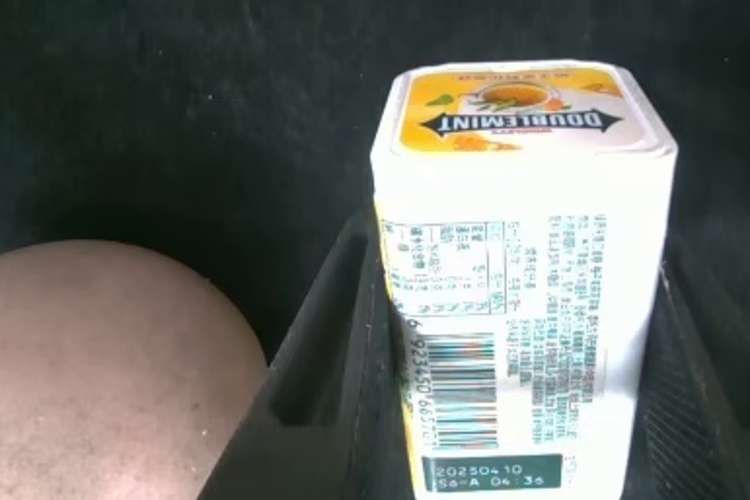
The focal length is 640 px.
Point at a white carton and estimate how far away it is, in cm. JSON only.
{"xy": [526, 146], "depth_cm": 9.8}
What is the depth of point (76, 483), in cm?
10.8
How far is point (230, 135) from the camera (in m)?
0.119
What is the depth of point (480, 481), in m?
0.133
